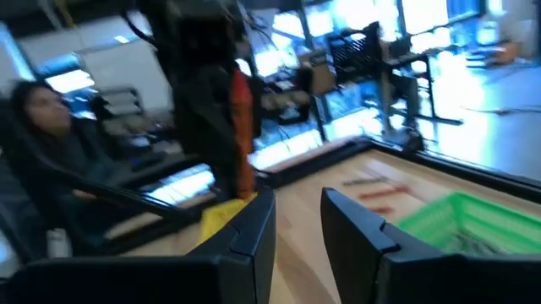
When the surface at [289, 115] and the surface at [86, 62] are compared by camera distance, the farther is the surface at [86, 62].
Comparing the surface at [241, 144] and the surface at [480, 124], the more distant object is the surface at [480, 124].
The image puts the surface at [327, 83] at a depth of 7.7 feet.
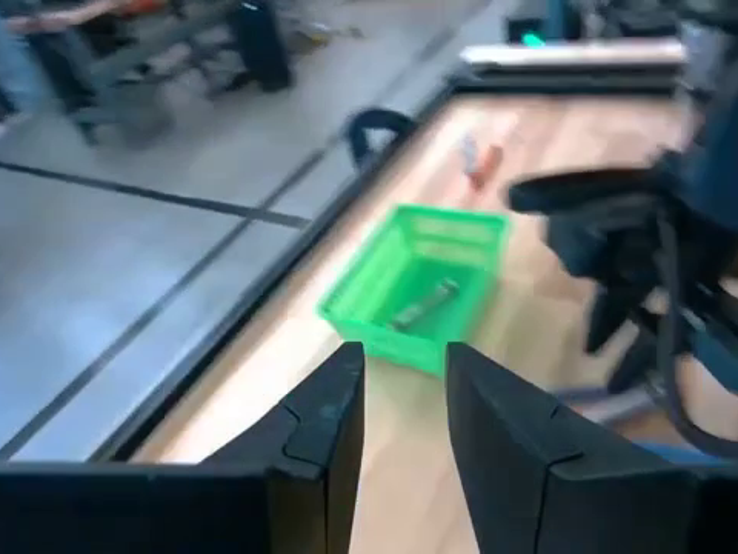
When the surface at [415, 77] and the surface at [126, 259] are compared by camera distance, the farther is the surface at [415, 77].
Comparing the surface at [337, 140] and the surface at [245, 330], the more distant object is the surface at [337, 140].
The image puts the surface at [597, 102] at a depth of 2.2 feet.
